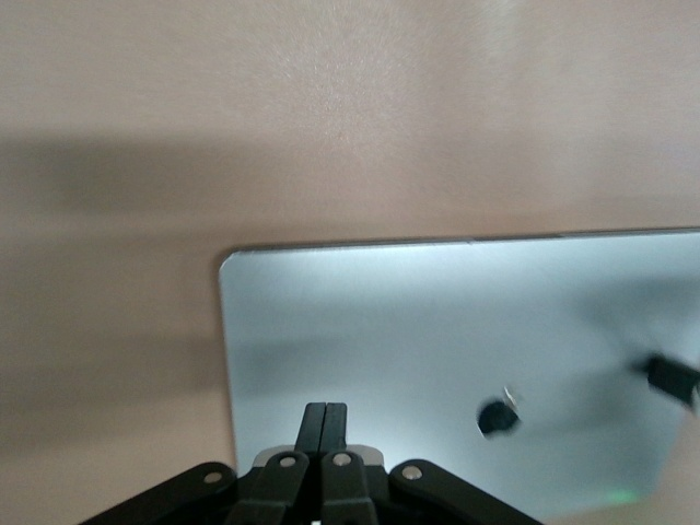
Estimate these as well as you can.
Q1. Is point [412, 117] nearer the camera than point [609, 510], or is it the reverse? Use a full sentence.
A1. Comparing point [412, 117] and point [609, 510], the smaller distance from the camera belongs to point [412, 117].

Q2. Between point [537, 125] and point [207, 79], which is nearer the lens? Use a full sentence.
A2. From the camera's viewpoint, the closer of point [207, 79] and point [537, 125] is point [207, 79].

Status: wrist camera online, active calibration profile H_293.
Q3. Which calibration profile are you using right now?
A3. The active calibration profile is H_293.

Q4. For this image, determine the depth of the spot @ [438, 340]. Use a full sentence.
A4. From the lens, the spot @ [438, 340] is about 23.6 cm away.

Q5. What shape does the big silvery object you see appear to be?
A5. It looks like a flat rectangle with a rounded corner.

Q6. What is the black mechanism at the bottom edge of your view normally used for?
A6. It is a gripper, used for grasping and holding objects.

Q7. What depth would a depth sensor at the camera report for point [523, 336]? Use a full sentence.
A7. The distance from the camera to point [523, 336] is 25.1 cm.

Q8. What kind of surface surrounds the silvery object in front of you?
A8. A plain beige surface

